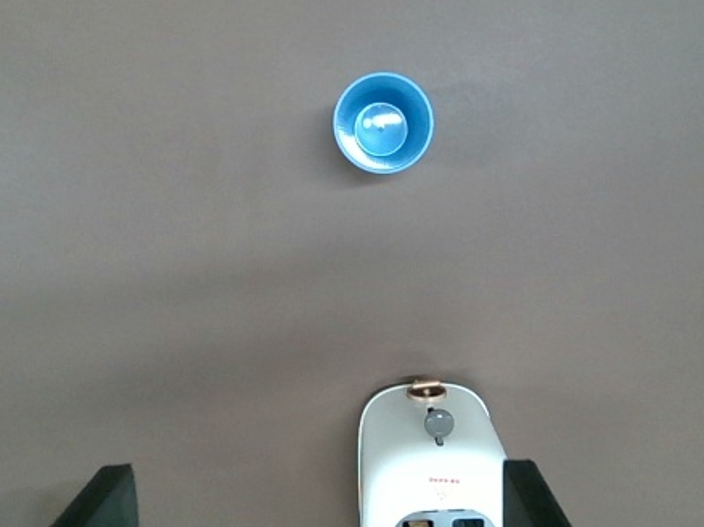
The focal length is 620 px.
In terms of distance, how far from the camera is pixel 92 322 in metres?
0.656

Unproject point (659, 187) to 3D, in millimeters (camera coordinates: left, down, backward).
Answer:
(-307, -76, -610)

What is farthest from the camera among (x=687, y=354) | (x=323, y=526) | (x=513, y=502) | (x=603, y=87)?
(x=323, y=526)

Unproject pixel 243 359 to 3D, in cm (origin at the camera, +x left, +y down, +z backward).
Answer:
(11.4, 10.0, -65.8)

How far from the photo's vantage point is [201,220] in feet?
2.079

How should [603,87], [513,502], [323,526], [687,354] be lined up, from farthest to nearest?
[323,526]
[687,354]
[603,87]
[513,502]

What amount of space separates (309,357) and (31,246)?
1.016 ft

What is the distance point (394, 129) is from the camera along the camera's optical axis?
57.4 cm

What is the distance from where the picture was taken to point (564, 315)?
0.637 meters

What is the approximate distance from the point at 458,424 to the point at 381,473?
8.4 centimetres

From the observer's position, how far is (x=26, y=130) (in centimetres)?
62.3

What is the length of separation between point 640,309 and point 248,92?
17.85 inches

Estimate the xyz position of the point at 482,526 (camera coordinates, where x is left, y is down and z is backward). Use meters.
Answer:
(-0.110, 0.221, -0.526)

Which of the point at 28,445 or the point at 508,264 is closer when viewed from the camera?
the point at 508,264

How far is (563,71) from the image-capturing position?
59.5cm

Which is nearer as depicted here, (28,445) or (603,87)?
(603,87)

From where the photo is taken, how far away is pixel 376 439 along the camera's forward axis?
591mm

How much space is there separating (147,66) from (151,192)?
12.3cm

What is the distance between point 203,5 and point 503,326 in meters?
0.438

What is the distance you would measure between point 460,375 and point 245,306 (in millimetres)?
235

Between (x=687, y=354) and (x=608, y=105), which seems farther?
(x=687, y=354)

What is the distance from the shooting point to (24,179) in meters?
0.632

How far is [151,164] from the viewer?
2.051 ft
